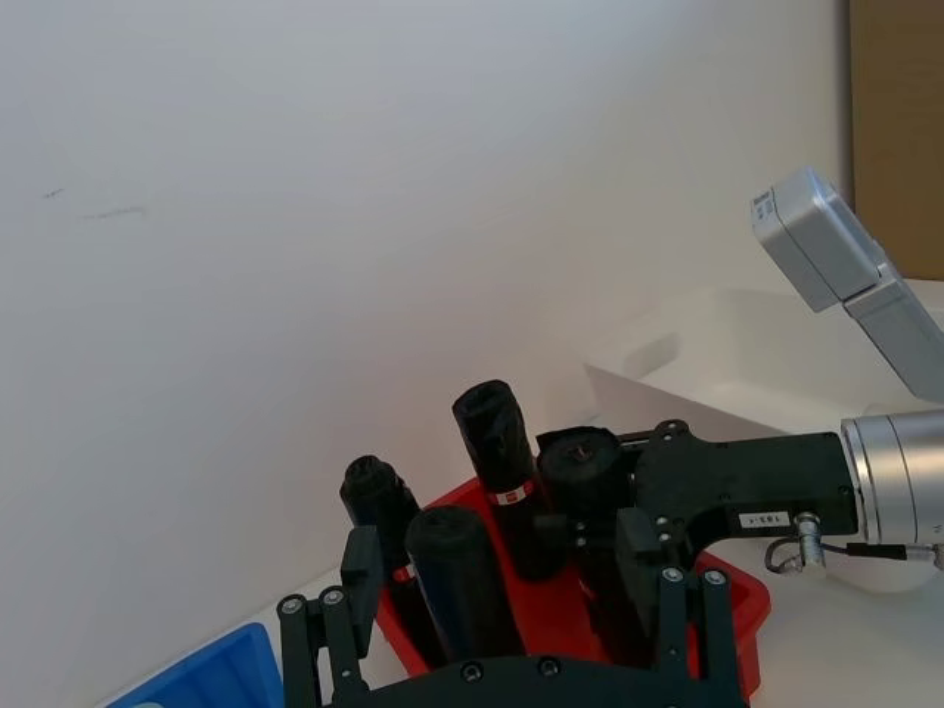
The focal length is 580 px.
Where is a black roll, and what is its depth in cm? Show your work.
Pixel: (450, 549)
Endpoints: (426, 599), (500, 572)
Span in the image = √((500 − 426)² + (599 − 572)²) = 79 px
Actual span ≈ 3.8 cm
Distance = focal length × actual span / span in the image = 580 × 3.8 / 79 = 27.9 cm
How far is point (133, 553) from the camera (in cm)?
45.6
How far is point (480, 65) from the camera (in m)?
0.53
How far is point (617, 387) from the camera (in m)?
0.50
